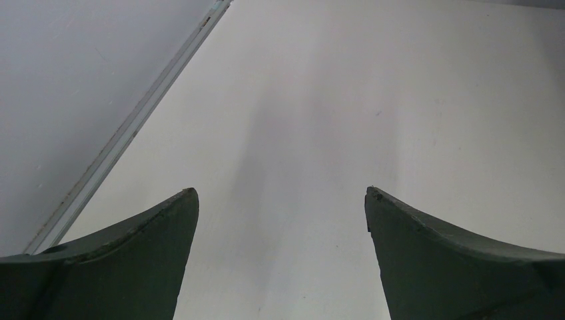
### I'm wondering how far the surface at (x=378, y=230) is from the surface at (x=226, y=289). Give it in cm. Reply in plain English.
The Euclidean distance from the surface at (x=226, y=289) to the surface at (x=378, y=230) measures 13.9 cm.

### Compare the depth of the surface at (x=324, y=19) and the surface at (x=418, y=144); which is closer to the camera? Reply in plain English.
Of the surface at (x=324, y=19) and the surface at (x=418, y=144), the one in front from the camera's view is the surface at (x=418, y=144).

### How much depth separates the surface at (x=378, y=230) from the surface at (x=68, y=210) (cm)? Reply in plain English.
The surface at (x=68, y=210) is farther from the camera than the surface at (x=378, y=230) by 15.2 cm.

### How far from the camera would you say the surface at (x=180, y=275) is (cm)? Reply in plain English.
The surface at (x=180, y=275) appears at a camera distance of 12.2 cm.

